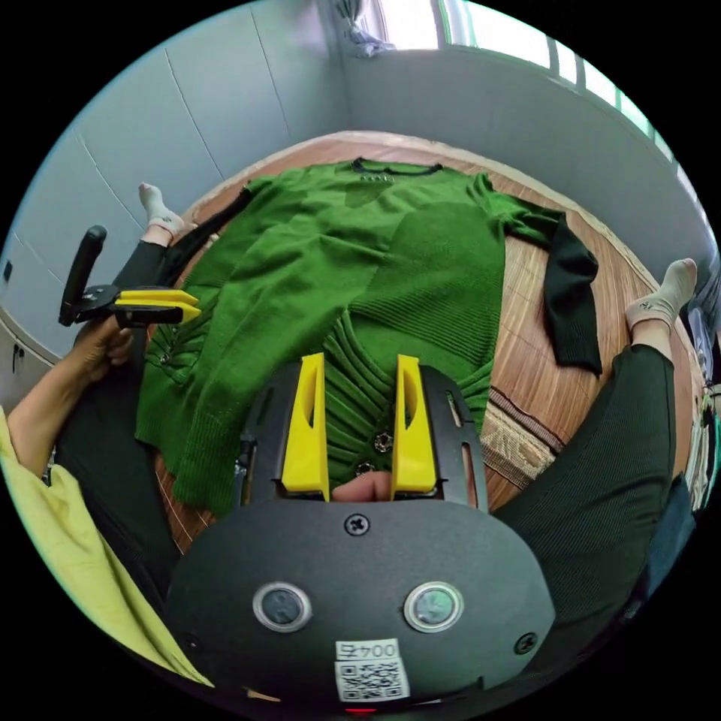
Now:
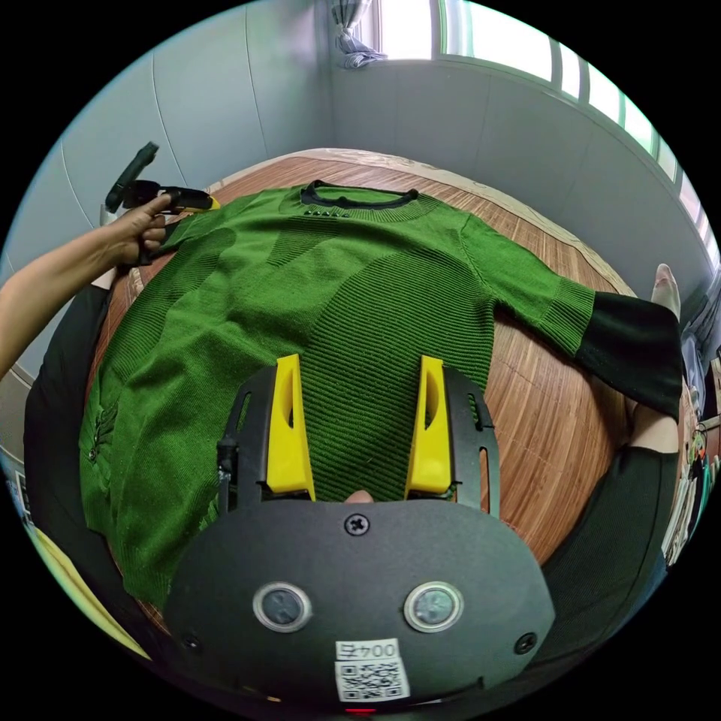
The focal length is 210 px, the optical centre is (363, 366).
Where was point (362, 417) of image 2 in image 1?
[432, 274]
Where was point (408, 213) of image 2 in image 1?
[438, 179]
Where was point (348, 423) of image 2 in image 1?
[425, 277]
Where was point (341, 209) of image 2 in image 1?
[388, 176]
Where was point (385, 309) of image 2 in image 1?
[435, 228]
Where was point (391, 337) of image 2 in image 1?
[441, 241]
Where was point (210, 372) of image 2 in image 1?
[321, 259]
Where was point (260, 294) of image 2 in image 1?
[347, 221]
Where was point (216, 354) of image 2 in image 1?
[324, 249]
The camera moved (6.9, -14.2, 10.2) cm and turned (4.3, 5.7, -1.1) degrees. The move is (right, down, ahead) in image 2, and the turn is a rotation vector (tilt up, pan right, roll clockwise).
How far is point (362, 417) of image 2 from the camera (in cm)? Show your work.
Match in image 1: (432, 274)
Lens distortion: too large to triangulate
Depth ≈ 17.0 cm
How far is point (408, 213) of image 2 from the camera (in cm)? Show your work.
Match in image 1: (438, 179)
Lens distortion: too large to triangulate
Depth ≈ 31.9 cm
